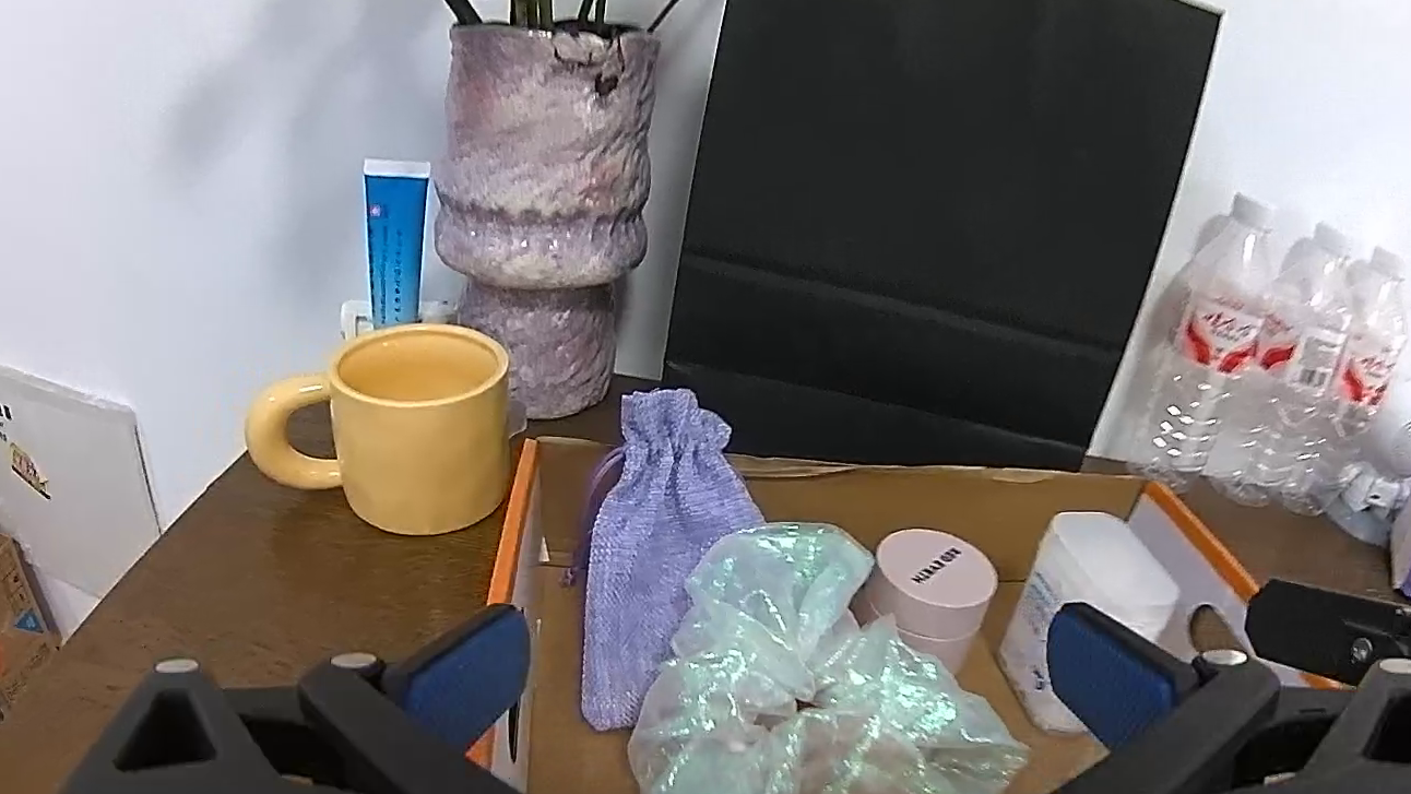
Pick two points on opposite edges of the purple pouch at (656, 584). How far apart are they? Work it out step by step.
Physical size ≈ 13.9 cm
Opposite edges: (616, 728), (706, 410)
Apparent size = √((706 − 616)² + (728 − 410)²) = 330 px
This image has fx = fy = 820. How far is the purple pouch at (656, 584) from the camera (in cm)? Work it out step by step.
Depth = focal length × physical size ÷ apparent size = 820 × 13.9 ÷ 330 = 34.5 cm
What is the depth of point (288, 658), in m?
0.290
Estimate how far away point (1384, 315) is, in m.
0.502
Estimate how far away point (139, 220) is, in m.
0.559
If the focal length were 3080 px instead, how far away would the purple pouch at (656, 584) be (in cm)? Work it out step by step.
Depth = focal length × physical size ÷ apparent size = 3080 × 13.9 ÷ 330 = 129.7 cm
